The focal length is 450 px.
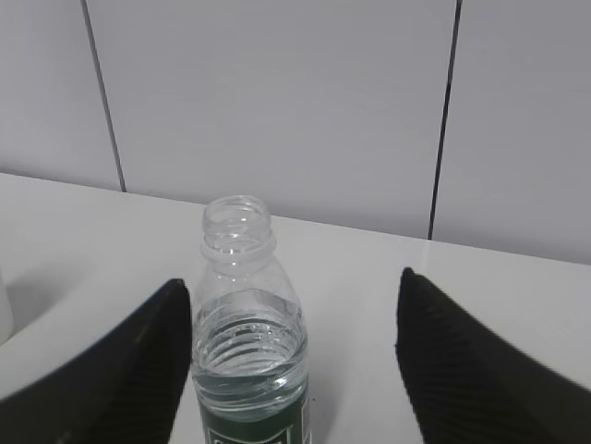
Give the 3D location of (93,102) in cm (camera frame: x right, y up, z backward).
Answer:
(-25.5, 12.8, -57.1)

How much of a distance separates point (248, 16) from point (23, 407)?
1.471 ft

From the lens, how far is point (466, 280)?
430 mm

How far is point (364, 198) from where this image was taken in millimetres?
513

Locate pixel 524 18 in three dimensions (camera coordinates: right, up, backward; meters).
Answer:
(0.190, 0.156, -0.381)

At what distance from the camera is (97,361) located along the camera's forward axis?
0.080 meters

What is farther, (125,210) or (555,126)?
(125,210)

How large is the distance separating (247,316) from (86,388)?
14.6cm

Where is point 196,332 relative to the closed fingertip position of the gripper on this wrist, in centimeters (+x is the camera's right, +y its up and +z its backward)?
(-4.8, -3.7, -10.1)

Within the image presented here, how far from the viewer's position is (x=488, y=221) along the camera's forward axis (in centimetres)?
47.8

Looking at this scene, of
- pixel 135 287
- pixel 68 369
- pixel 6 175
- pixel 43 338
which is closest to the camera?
pixel 68 369

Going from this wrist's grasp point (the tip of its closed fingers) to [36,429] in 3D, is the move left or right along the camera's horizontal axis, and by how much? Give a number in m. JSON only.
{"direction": "left", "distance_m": 0.033}

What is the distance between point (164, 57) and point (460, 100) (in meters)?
0.320

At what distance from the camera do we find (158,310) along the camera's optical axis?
0.098 m

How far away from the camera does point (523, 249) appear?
18.88 inches

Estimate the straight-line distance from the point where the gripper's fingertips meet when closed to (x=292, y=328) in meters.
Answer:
0.105

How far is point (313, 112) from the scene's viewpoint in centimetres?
48.4

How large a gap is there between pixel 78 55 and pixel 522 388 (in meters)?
0.596

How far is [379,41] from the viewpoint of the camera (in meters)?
0.429

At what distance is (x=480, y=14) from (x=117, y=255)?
0.422m

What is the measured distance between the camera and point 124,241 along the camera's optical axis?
512mm

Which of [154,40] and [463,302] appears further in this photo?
[154,40]

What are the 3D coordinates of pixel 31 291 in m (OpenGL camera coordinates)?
(-0.254, -0.083, -0.437)

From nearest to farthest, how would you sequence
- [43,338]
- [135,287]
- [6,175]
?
[43,338], [135,287], [6,175]

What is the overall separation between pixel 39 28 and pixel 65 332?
37.2cm

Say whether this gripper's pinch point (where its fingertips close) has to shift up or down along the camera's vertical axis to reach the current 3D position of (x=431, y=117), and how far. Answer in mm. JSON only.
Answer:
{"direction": "up", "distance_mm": 112}

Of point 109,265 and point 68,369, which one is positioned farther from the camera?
point 109,265
